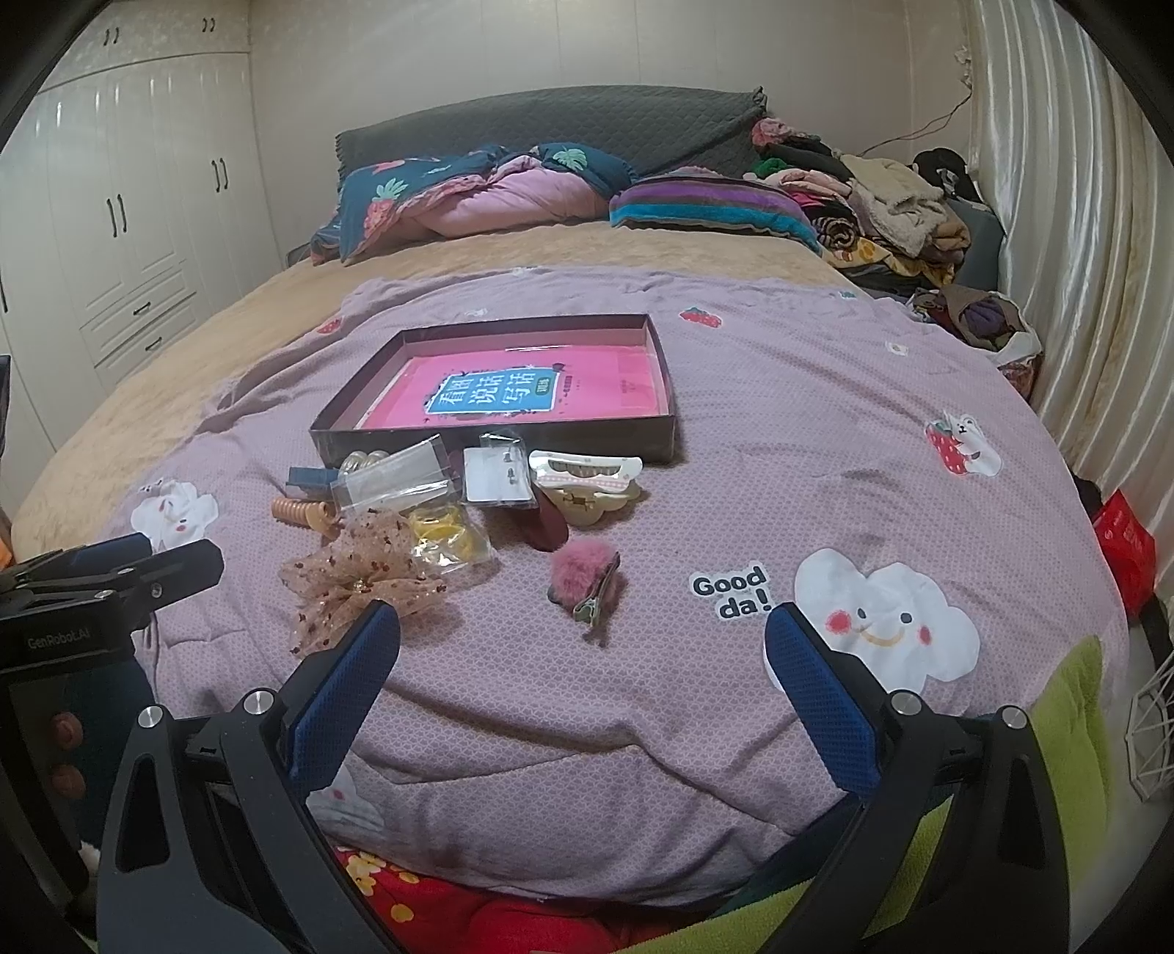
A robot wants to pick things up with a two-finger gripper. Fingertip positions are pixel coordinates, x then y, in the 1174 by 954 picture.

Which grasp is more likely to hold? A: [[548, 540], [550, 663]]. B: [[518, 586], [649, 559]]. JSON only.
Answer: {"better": "B", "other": "slips"}

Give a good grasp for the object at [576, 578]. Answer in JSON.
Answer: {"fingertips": [[583, 536], [601, 658]]}

